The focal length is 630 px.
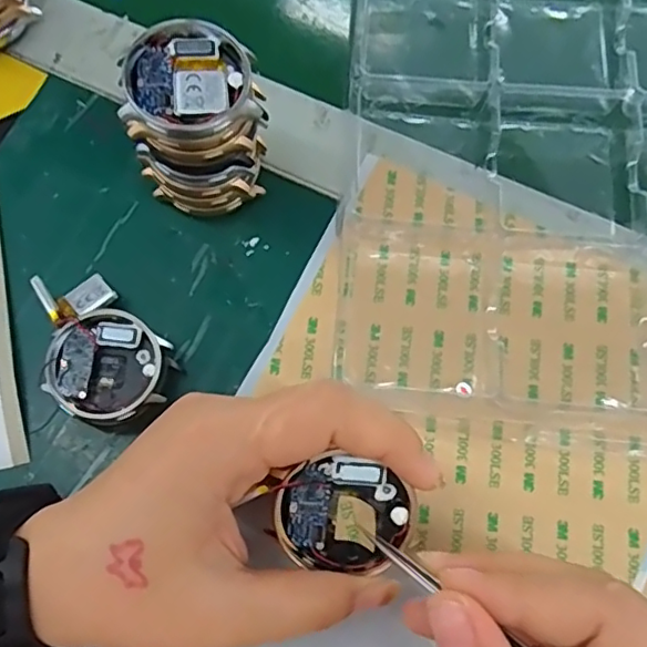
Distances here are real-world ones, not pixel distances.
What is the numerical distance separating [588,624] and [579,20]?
0.950 ft

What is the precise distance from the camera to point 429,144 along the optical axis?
0.30 m

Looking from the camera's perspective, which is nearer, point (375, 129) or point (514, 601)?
point (514, 601)

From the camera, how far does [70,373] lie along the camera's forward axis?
242mm

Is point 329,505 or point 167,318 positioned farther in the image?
point 167,318

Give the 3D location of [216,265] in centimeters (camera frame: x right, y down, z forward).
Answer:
(-4.7, -2.5, 27.6)

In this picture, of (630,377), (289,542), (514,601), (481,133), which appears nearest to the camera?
(514,601)

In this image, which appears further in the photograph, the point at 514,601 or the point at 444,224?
the point at 444,224

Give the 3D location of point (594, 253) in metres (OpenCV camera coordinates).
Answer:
(0.113, -0.029, 0.275)

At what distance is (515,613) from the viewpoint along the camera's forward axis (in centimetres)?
15.3

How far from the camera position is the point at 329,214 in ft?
0.92

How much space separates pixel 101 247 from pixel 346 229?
108 mm

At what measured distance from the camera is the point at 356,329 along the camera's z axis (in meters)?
0.26

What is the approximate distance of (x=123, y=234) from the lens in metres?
0.28

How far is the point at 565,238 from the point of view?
278 mm

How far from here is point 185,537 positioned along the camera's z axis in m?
0.17

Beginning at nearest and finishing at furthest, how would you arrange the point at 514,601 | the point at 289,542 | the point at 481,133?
the point at 514,601 < the point at 289,542 < the point at 481,133

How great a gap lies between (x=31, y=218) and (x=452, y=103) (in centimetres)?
19.6

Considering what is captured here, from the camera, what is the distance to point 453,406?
252 mm

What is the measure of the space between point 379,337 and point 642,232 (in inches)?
4.74

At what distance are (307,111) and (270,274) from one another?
0.08 meters

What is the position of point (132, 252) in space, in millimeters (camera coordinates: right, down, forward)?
(-85, -31, 279)

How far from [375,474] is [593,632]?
0.235 feet
